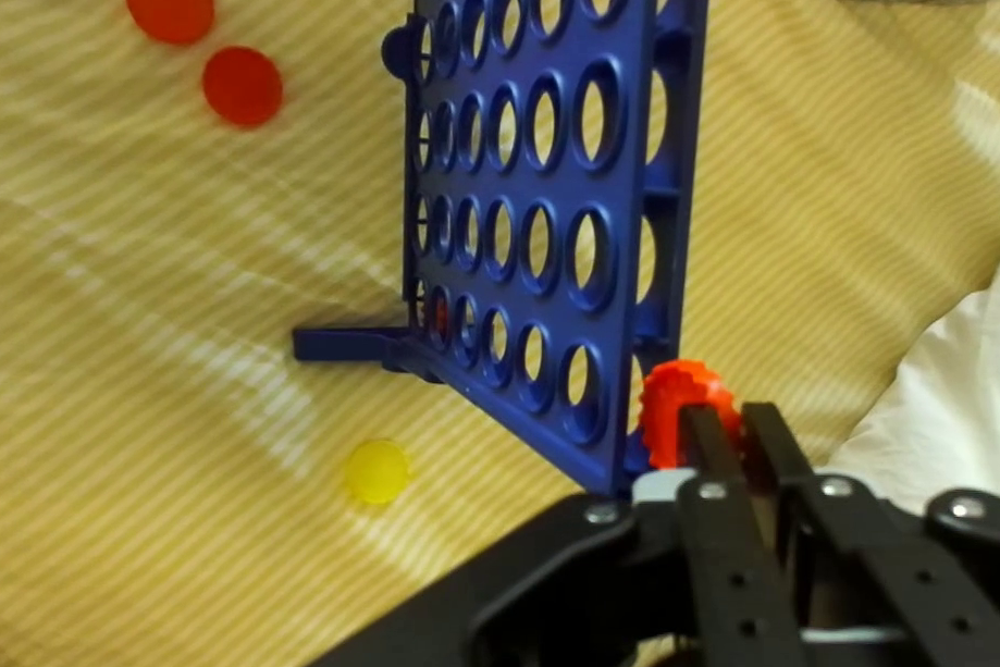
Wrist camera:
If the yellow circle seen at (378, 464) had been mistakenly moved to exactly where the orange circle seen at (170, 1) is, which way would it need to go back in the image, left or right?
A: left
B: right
B
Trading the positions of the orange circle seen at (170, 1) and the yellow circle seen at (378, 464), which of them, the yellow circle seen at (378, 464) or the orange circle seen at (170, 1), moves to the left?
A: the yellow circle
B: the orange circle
A
